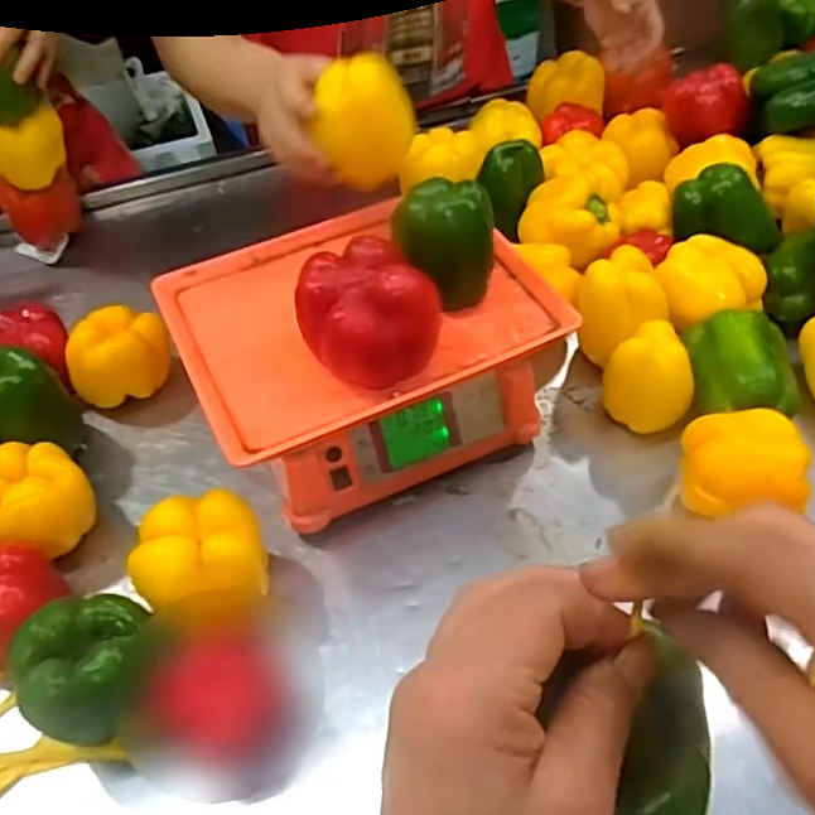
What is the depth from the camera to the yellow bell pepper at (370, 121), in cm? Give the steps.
Opposite edges: (363, 52), (363, 190)
Physical span parallel to the image plane ≈ 11.1 cm
Span in the image = 190 − 52 = 138 px
Focal length ≈ 780 px
Depth = focal length × physical span / span in the image = 780 × 11.1 / 138 = 62.7 cm
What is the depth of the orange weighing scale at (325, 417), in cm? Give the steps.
Opposite edges: (221, 453), (572, 306)
Physical span parallel to the image plane ≈ 34.0 cm
Span in the image = √((572 − 221)² + (453 − 306)²) = 381 px
Depth = focal length × physical span / span in the image = 780 × 34.0 / 381 = 69.6 cm
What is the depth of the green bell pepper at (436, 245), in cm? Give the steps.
Opposite edges: (444, 178), (444, 311)
Physical span parallel to the image plane ≈ 10.8 cm
Span in the image = 311 − 178 = 133 px
Depth = focal length × physical span / span in the image = 780 × 10.8 / 133 = 63.3 cm
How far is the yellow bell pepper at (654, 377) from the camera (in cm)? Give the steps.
Opposite edges: (649, 321), (649, 434)
Physical span parallel to the image plane ≈ 10.0 cm
Span in the image = 434 − 321 = 113 px
Depth = focal length × physical span / span in the image = 780 × 10.0 / 113 = 69.0 cm
